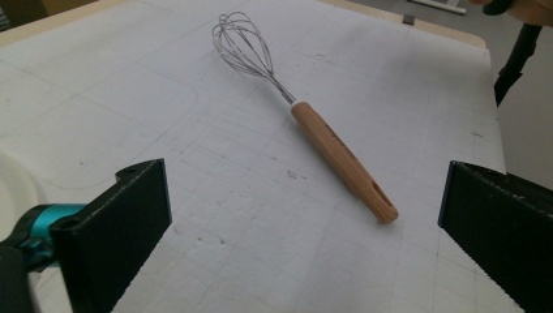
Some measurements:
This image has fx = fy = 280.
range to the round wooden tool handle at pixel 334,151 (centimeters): 22
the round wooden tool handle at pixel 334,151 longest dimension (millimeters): 121
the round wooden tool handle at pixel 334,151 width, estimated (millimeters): 17
